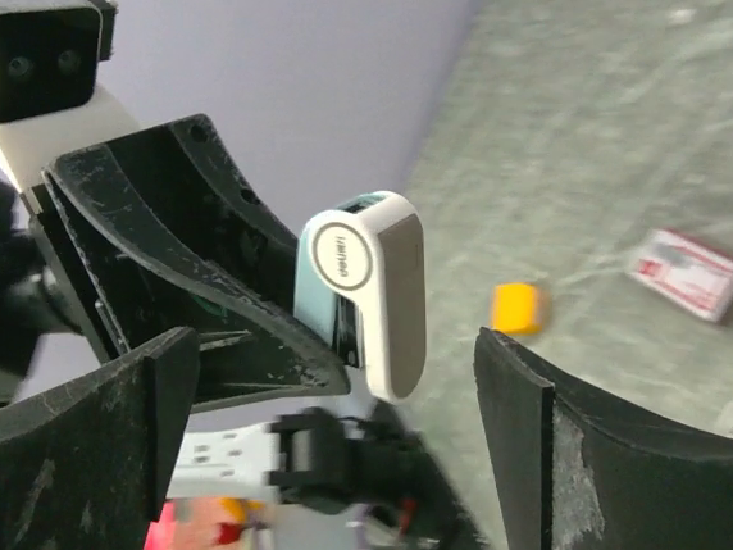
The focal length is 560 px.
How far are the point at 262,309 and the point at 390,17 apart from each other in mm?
606

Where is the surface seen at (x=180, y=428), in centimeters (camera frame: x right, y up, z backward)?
(-4.6, -3.8, -13.6)

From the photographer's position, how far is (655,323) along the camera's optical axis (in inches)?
14.79

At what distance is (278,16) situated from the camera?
645mm

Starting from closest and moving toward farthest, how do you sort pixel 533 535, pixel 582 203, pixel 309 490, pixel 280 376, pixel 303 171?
pixel 533 535, pixel 280 376, pixel 582 203, pixel 309 490, pixel 303 171

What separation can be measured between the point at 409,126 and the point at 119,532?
0.697 m

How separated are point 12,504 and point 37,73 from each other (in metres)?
0.170

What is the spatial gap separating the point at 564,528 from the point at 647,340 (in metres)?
0.332

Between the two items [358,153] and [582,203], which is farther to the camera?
[358,153]

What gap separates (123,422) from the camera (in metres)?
0.104

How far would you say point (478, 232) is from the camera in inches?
22.92

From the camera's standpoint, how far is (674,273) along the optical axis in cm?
35.4

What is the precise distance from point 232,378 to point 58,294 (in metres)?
0.098

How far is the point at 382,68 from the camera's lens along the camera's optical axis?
0.706 m

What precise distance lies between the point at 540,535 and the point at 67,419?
0.266 ft

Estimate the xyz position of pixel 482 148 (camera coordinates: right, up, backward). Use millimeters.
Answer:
(127, 140, -613)

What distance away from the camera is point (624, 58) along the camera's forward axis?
457 millimetres

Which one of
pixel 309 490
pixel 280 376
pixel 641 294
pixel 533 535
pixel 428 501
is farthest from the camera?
pixel 428 501

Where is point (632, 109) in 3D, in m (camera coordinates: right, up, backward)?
(0.209, 0.130, -0.437)

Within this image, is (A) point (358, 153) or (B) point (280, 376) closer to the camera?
(B) point (280, 376)

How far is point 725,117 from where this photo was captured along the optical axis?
0.365 metres

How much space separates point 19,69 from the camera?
0.183m

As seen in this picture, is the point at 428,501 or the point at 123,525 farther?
the point at 428,501
